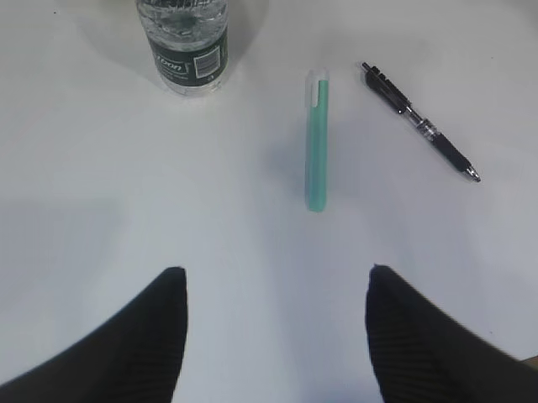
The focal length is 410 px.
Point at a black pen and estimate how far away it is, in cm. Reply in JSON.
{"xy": [376, 80], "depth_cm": 37.5}
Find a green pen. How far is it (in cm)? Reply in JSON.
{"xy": [318, 79], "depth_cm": 37.7}
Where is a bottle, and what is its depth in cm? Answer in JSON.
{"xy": [186, 29], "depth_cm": 26.3}
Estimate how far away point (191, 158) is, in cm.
35.0
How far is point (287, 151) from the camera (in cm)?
36.0
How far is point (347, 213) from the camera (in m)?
0.354
